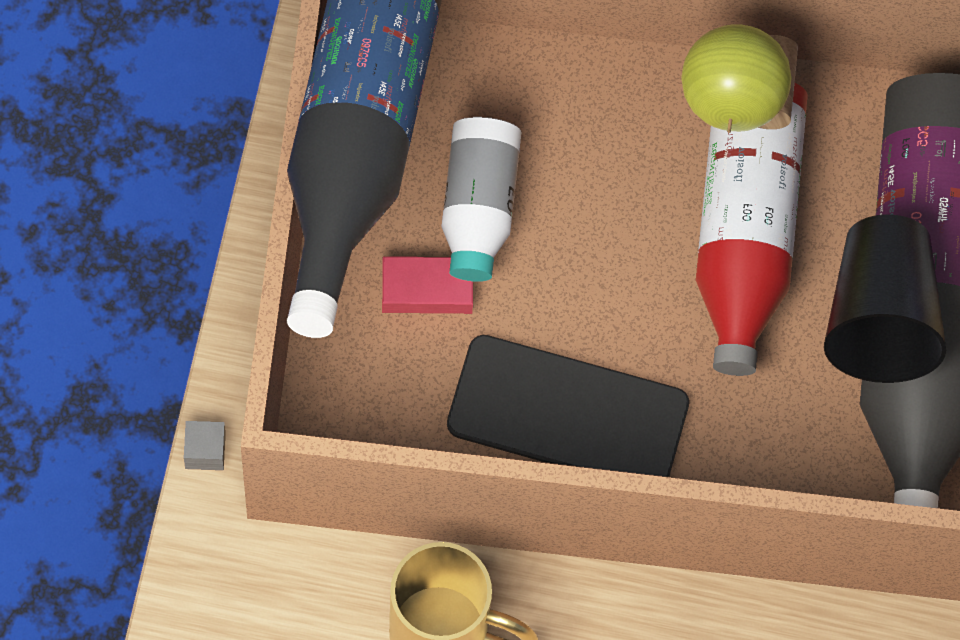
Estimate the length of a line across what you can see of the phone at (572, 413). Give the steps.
True size: about 15.9 cm
Opposite edges: (458, 382), (678, 443)
Size in pixels = sqrt((678 - 458)^2 + (443 - 382)^2) = 228 px
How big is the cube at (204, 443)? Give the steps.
True size: about 3.3 cm
Opposite edges: (203, 469), (205, 422)
Size in pixels = sqrt((205 - 203)^2 + (469 - 422)^2) = 47 px
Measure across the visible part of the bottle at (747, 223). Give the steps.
True size: about 17.4 cm
Opposite edges: (733, 375), (757, 128)
Size in pixels = sqrt((757 - 733)^2 + (375 - 128)^2) = 248 px
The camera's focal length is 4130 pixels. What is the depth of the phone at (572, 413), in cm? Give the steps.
Distance from the camera = focal length * true size / size in pixels = 4130 * 15.9 / 228 = 288.0 cm
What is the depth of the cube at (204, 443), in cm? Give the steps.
Distance from the camera = focal length * true size / size in pixels = 4130 * 3.3 / 47 = 290.0 cm
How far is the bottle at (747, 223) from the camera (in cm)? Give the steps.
Distance from the camera = focal length * true size / size in pixels = 4130 * 17.4 / 248 = 289.8 cm
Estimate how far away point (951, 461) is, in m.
2.821
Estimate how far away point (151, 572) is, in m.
2.839
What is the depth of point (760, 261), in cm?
285.3
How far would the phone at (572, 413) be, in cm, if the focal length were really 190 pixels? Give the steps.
Distance from the camera = focal length * true size / size in pixels = 190 * 15.9 / 228 = 13.2 cm
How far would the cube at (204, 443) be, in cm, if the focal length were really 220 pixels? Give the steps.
Distance from the camera = focal length * true size / size in pixels = 220 * 3.3 / 47 = 15.4 cm
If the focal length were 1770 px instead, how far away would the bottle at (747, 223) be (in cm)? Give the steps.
Distance from the camera = focal length * true size / size in pixels = 1770 * 17.4 / 248 = 124.2 cm
